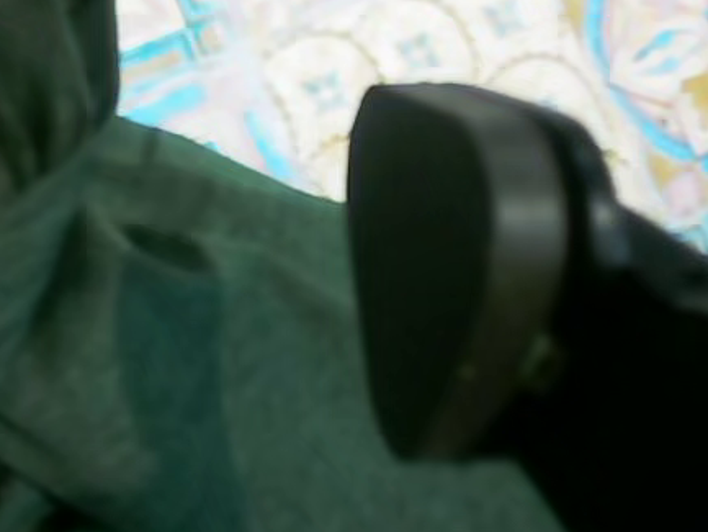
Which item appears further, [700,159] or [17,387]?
[700,159]

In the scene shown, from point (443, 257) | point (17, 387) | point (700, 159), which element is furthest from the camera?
point (700, 159)

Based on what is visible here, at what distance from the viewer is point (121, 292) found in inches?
7.39

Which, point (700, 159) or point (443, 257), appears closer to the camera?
point (443, 257)

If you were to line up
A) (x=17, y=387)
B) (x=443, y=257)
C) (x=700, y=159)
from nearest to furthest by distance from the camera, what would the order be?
(x=443, y=257) < (x=17, y=387) < (x=700, y=159)

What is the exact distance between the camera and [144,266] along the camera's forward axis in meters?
0.190

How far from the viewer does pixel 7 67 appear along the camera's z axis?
0.180 metres

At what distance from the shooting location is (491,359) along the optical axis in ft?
0.260

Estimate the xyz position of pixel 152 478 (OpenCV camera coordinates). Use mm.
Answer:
(-42, 45, 187)

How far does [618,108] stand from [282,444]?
0.133 metres

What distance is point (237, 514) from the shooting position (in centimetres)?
19.7

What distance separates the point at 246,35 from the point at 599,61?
0.325 feet

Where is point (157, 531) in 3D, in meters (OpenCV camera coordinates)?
(-0.041, 0.055, 0.186)

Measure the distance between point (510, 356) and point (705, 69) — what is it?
22.2 cm

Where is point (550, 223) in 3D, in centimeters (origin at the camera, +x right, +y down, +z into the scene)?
(1.4, -0.4, 7.6)

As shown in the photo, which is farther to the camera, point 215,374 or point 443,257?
point 215,374

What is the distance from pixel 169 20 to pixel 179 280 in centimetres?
6.8

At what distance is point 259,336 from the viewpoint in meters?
0.202

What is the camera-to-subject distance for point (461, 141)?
0.259 feet

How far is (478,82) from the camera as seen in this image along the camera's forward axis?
0.249m

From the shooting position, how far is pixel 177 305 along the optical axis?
0.194m

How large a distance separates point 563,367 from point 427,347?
11 millimetres

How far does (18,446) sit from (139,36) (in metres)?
0.102
